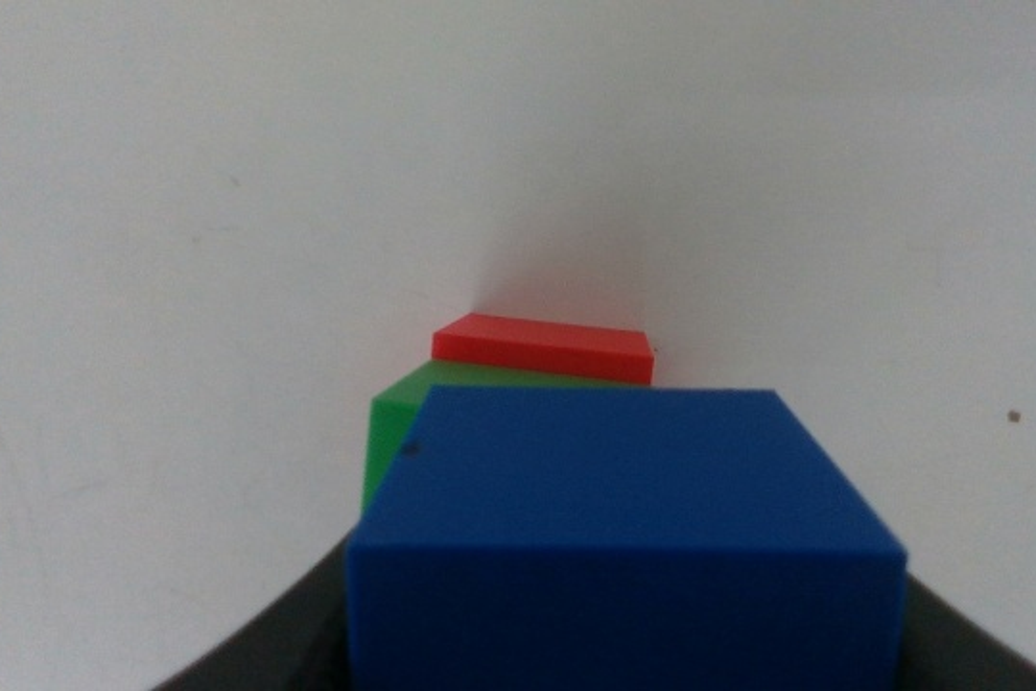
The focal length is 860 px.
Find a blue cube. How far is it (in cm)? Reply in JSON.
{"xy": [620, 538], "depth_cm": 8.6}
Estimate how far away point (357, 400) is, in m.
0.247
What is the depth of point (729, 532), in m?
0.089
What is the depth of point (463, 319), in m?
0.235
